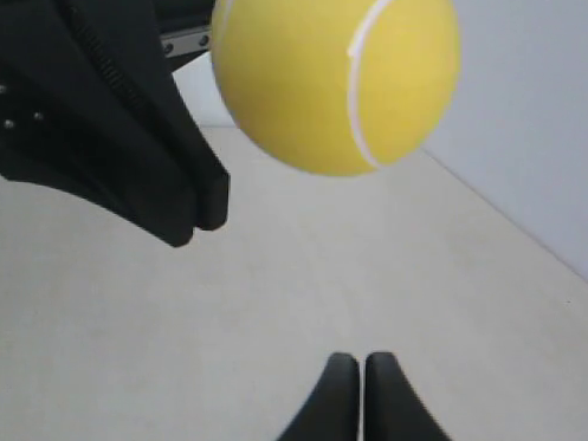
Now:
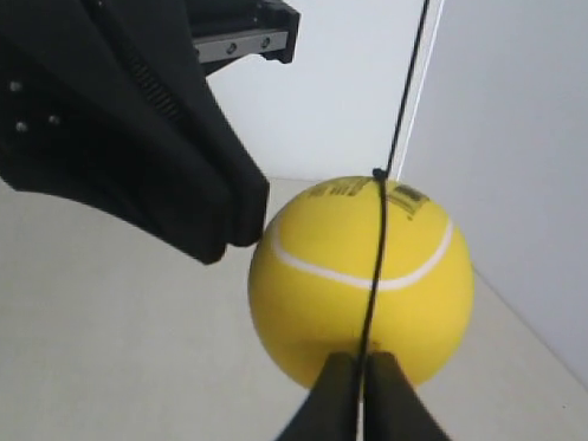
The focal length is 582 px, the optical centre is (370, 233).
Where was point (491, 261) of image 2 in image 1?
[488, 178]
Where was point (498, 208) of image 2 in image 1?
[490, 123]
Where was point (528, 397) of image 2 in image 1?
[532, 296]
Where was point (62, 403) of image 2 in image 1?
[83, 340]
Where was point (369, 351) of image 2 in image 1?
moved
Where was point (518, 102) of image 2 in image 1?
[500, 10]
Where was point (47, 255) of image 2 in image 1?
[51, 214]
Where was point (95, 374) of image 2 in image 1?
[111, 312]
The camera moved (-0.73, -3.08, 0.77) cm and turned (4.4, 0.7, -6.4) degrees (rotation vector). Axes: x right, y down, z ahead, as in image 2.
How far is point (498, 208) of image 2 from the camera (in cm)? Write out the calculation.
Same point in image 1: (490, 123)
Lens distortion: small
Without the rotation = (490, 123) rotated by (-4.4, -0.7, 6.4) degrees = (490, 182)
Disparity in y = 182 - 208 = -26 px
Pixels from centre = 182 - 233 = -51 px
Depth = (focal length * move down - pixels from centre * move ahead) / disparity = (582 * (-3.08) - (-51) * 0.77) / (-26) = (-1792.56 - (-39.27)) / (-26) = -1753.29 / (-26) = 67.4 cm
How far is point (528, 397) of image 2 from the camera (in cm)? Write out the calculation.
Same point in image 1: (532, 296)
Lens distortion: small
Without the rotation = (532, 296) rotated by (-4.4, -0.7, 6.4) degrees = (516, 359)
Disparity in y = 359 - 397 = -38 px
Pixels from centre = 359 - 233 = 126 px
Depth = (focal length * move down - pixels from centre * move ahead) / disparity = (582 * (-3.08) - 126 * 0.77) / (-38) = (-1792.56 - 97.02) / (-38) = -1889.58 / (-38) = 49.7 cm
